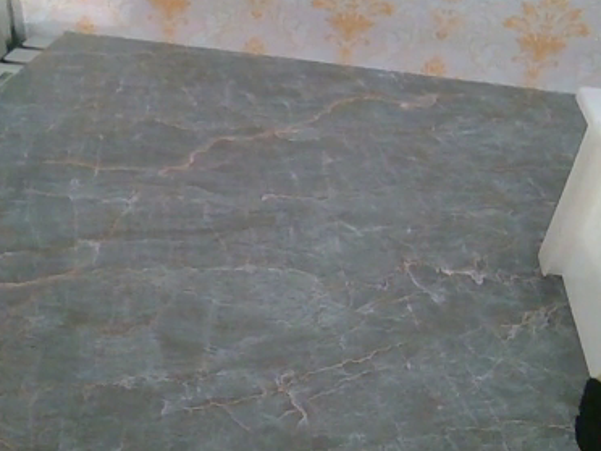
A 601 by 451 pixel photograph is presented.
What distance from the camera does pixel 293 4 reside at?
474 mm

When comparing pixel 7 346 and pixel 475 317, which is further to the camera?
pixel 475 317

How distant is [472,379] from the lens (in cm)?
24.9

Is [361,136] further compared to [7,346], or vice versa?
[361,136]

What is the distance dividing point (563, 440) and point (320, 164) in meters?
0.185

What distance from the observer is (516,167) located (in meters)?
0.374

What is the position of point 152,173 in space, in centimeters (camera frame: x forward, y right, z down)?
(33.7, -8.0, -2.8)

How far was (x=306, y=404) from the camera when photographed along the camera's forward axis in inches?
9.11

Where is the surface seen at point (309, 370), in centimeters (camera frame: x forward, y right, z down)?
(24.3, 0.3, 5.4)

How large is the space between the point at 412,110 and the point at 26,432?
0.303 m

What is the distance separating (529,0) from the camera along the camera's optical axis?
45.4 centimetres

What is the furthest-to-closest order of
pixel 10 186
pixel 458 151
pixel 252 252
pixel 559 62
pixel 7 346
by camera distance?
pixel 559 62 → pixel 458 151 → pixel 10 186 → pixel 252 252 → pixel 7 346

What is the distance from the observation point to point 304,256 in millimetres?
295

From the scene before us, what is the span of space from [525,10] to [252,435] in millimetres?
375

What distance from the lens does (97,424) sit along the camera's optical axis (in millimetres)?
216

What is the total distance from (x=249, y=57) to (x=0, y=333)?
292 millimetres

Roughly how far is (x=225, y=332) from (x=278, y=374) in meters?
0.028

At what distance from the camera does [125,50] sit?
0.460m

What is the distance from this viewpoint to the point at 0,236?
0.285 meters

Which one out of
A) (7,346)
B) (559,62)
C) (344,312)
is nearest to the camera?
(7,346)

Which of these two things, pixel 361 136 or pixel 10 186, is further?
pixel 361 136

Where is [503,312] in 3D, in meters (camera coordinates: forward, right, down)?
(0.278, 0.085, 0.036)

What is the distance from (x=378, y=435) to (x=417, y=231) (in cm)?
11.9
